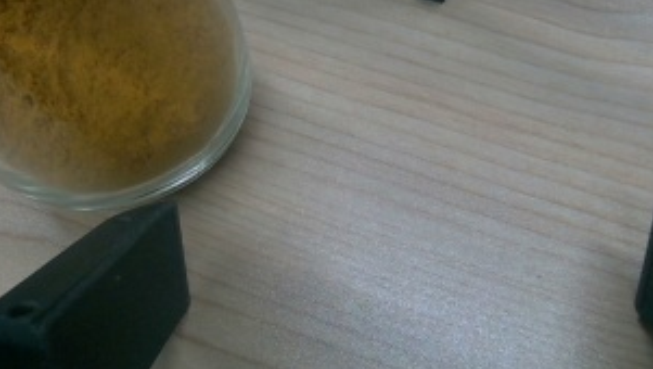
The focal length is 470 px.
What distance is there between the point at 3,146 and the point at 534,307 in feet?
0.27

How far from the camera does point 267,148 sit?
0.09 metres

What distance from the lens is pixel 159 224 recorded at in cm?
6.4

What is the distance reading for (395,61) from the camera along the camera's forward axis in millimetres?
101

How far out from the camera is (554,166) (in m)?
0.09

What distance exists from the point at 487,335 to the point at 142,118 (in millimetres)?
62

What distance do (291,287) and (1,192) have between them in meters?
0.06

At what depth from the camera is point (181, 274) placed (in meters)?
0.07

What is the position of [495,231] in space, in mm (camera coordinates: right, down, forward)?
(30, 8, 81)

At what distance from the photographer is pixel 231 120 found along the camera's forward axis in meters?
0.08

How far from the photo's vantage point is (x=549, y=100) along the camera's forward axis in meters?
0.09

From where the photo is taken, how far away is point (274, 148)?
0.09 meters

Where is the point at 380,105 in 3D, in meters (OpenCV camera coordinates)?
(0.011, -0.016, 0.096)

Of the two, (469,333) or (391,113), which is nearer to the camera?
(469,333)

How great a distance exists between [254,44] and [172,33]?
0.04m

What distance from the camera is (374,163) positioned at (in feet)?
0.29

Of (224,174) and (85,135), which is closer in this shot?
(85,135)

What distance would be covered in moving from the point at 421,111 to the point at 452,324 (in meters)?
0.04

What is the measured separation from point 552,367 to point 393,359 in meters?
0.03

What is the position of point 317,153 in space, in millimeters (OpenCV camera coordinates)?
(-1, -6, 92)
